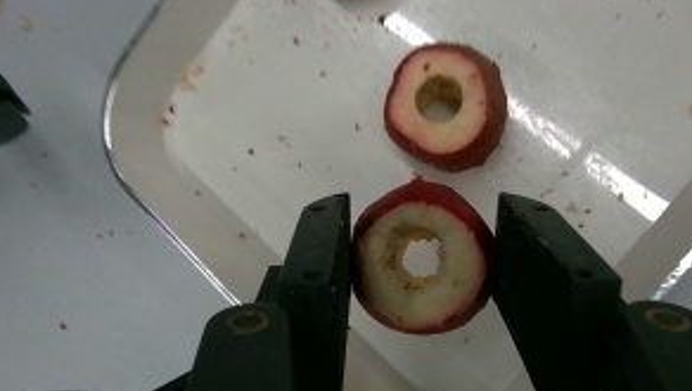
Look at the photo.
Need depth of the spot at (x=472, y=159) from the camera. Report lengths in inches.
4.7
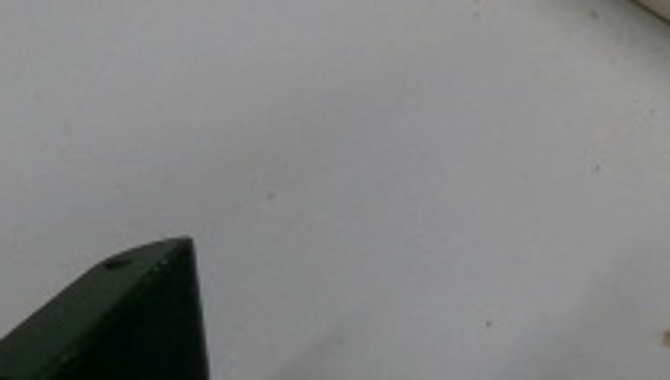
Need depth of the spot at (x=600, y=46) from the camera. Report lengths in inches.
6.5
